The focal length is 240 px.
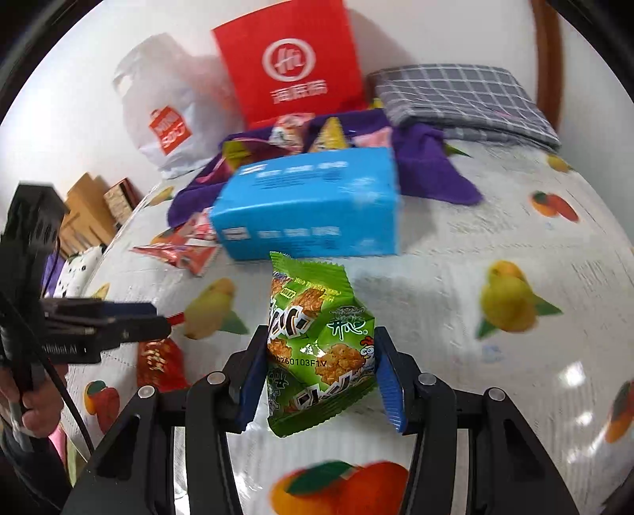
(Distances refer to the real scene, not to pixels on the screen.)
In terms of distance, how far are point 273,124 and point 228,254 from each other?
31.1cm

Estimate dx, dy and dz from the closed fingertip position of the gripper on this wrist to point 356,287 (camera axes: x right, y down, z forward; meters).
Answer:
(0.025, -0.023, 0.051)

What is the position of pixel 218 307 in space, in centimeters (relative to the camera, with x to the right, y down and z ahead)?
(-9.0, 3.3, 19.7)

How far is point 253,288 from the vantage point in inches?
7.95

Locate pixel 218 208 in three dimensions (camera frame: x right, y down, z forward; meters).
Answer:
(-0.088, -0.052, 0.191)

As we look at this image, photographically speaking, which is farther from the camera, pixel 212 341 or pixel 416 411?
pixel 212 341

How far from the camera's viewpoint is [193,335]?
181mm

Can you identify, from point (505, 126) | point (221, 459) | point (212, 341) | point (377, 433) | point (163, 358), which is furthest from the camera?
point (505, 126)

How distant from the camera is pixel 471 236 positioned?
0.19 meters

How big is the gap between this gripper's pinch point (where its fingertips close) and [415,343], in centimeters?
6.1

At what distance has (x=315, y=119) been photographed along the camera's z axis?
0.37 m

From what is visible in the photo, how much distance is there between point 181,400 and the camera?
63mm

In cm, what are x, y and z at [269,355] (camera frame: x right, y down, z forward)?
(-2.2, 3.6, 9.7)

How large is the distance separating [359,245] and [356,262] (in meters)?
0.01

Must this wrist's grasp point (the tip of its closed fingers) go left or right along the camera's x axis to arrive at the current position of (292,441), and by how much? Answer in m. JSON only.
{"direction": "left", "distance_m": 0.019}

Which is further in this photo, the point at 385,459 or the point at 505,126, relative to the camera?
the point at 505,126

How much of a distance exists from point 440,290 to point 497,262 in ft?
0.20

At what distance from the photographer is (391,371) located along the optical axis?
0.260ft

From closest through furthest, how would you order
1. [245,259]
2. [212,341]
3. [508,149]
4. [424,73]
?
[212,341]
[245,259]
[508,149]
[424,73]

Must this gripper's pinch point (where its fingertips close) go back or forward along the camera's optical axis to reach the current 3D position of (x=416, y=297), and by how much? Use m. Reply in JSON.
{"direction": "forward", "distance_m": 0.035}

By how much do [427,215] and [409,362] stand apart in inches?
6.74

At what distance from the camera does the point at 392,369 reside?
3.13 inches

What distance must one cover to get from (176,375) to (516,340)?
243 millimetres

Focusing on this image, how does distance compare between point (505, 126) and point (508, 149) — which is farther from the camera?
point (508, 149)

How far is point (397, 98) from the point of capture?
304mm

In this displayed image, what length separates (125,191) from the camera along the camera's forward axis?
625 mm

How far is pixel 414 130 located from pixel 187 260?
1.060ft
